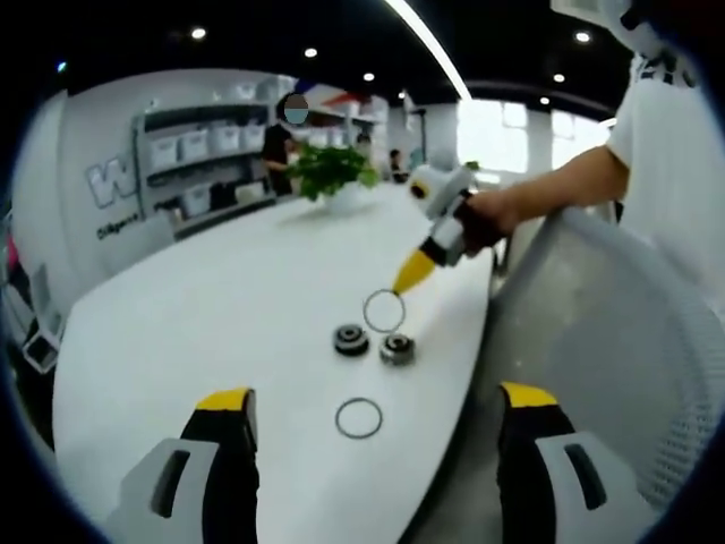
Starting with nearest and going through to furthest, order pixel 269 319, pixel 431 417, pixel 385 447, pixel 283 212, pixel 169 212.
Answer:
pixel 385 447 < pixel 431 417 < pixel 269 319 < pixel 283 212 < pixel 169 212

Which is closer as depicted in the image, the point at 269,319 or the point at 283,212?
the point at 269,319

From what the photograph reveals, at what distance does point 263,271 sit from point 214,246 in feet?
1.26

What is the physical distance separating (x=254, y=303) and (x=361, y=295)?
0.19 m

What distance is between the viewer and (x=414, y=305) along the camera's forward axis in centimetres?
35.8

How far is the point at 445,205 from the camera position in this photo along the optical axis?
27.8 centimetres

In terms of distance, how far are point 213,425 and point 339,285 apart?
36.3 cm

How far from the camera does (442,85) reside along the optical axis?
3.67 m

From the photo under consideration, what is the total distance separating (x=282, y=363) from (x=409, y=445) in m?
0.17

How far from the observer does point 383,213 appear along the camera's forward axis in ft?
2.94

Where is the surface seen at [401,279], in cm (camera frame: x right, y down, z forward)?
(3.1, 0.1, 24.3)

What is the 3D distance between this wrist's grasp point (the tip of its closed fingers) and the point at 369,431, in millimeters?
105

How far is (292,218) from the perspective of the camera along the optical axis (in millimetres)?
942

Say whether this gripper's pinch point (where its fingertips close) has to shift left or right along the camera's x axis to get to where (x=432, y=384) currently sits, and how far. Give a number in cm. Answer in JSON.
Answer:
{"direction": "right", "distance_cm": 6.0}

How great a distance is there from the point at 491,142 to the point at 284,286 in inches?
201.54

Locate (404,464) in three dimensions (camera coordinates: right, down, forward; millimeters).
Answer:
(28, 152, 154)

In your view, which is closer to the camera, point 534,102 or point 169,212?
point 169,212

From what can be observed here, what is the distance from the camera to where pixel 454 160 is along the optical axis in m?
0.26

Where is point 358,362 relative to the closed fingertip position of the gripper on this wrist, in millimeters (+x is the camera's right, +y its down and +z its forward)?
(-18, 37, 149)

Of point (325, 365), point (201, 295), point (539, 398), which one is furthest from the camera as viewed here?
point (201, 295)

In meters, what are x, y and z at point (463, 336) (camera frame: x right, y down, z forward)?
(0.120, 0.074, 0.289)

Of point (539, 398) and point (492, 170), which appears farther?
point (492, 170)

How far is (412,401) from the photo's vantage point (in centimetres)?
21.2

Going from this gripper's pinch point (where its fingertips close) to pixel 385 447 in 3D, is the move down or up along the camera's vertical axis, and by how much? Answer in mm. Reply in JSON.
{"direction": "down", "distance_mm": 86}

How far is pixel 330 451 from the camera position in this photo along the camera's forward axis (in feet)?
0.55

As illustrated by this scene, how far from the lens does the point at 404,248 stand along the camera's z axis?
0.56m

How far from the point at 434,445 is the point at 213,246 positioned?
85.1cm
